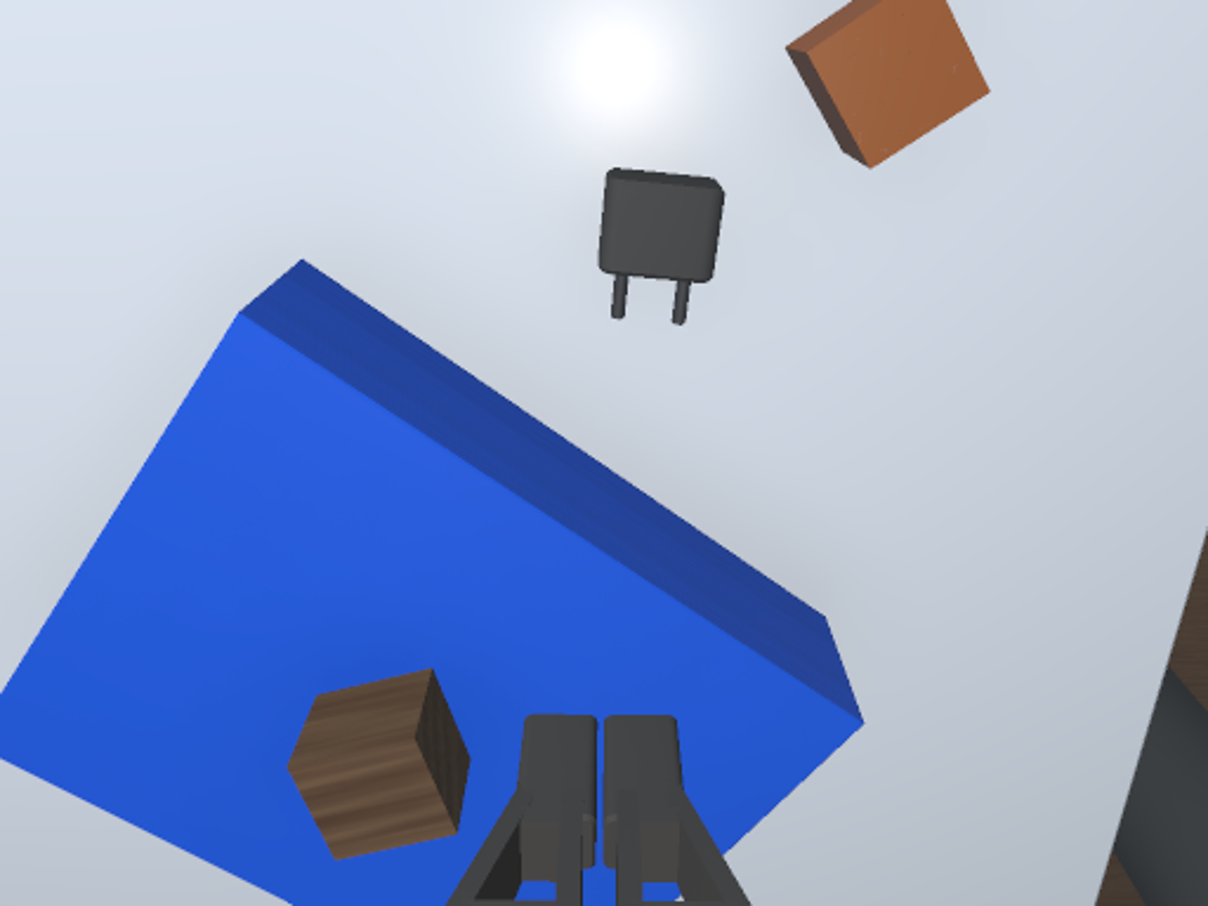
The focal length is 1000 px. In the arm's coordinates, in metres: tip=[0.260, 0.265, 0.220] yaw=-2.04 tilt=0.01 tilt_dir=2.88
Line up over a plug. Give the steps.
Plug: at (659, 232)
Where the gripper would land: (602, 302)
Error right in the picture ≈ 0.016 m
Error up in the picture ≈ 0.027 m
Picture right, in the arm's axes = (cos(yaw), sin(yaw)) = (cos(-2.04), sin(-2.04)) = (-0.452, -0.892)
Picture up, in the arm's axes = (-sin(yaw), cos(yaw)) = (0.892, -0.452)
Move = error right * picture right + error up * picture up = 0.016 * (-0.452, -0.892) + 0.027 * (0.892, -0.452) = (0.017, -0.026) m
New position = tip + move = (0.260, 0.265) + (0.017, -0.026) = (0.277, 0.239) m
Distance to move = sqrt(0.017^2 + (-0.026)^2) = 0.031 m
Lined up already (within 0.02 m)? 0.031 >= 0.02, so no
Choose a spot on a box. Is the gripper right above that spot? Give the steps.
Box: at (390, 565)
Where the gripper would land: (602, 302)
Error right in the picture ≈ -0.060 m
Error up in the picture ≈ -0.061 m
Picture right, in the arm's axes = (cos(yaw), sin(yaw)) = (cos(-2.04), sin(-2.04)) = (-0.452, -0.892)
Picture up, in the arm's axes = (-sin(yaw), cos(yaw)) = (0.892, -0.452)
Move = error right * picture right + error up * picture up = -0.060 * (-0.452, -0.892) + (-0.061) * (0.892, -0.452) = (-0.027, 0.081) m
New position = tip + move = (0.260, 0.265) + (-0.027, 0.081) = (0.233, 0.346) m
Distance to move = sqrt((-0.027)^2 + 0.081^2) = 0.085 m
Lined up (within 0.02 m)? 0.085 >= 0.02, so no
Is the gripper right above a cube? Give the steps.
Cube: at (888, 74)
Where the gripper would land: (602, 302)
Error right in the picture ≈ 0.074 m
Error up in the picture ≈ 0.071 m
Picture right, in the arm's axes = (cos(yaw), sin(yaw)) = (cos(-2.04), sin(-2.04)) = (-0.452, -0.892)
Picture up, in the arm's axes = (-sin(yaw), cos(yaw)) = (0.892, -0.452)
Move = error right * picture right + error up * picture up = 0.074 * (-0.452, -0.892) + 0.071 * (0.892, -0.452) = (0.030, -0.098) m
New position = tip + move = (0.260, 0.265) + (0.030, -0.098) = (0.290, 0.167) m
Distance to move = sqrt(0.030^2 + (-0.098)^2) = 0.102 m
Lined up (within 0.02 m)? 0.102 >= 0.02, so no
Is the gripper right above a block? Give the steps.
Block: at (381, 765)
Where the gripper would land: (602, 302)
Error right in the picture ≈ -0.061 m
Error up in the picture ≈ -0.106 m
Picture right, in the arm's axes = (cos(yaw), sin(yaw)) = (cos(-2.04), sin(-2.04)) = (-0.452, -0.892)
Picture up, in the arm's axes = (-sin(yaw), cos(yaw)) = (0.892, -0.452)
Move = error right * picture right + error up * picture up = -0.061 * (-0.452, -0.892) + (-0.106) * (0.892, -0.452) = (-0.067, 0.102) m
New position = tip + move = (0.260, 0.265) + (-0.067, 0.102) = (0.193, 0.367) m
Distance to move = sqrt((-0.067)^2 + 0.102^2) = 0.122 m
Lined up (within 0.02 m)? 0.122 >= 0.02, so no
